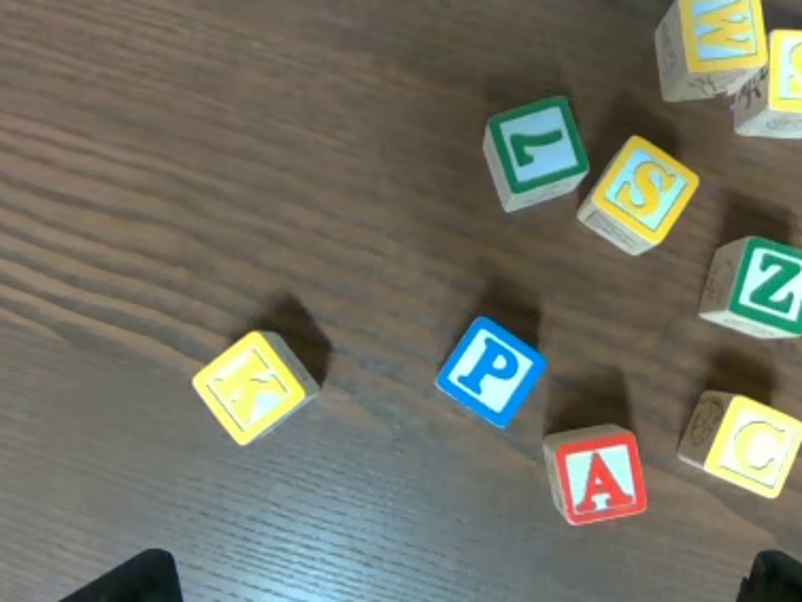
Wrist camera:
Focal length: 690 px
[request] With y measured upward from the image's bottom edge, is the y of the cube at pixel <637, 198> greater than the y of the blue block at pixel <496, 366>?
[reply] yes
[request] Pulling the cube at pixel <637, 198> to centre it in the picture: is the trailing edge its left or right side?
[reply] right
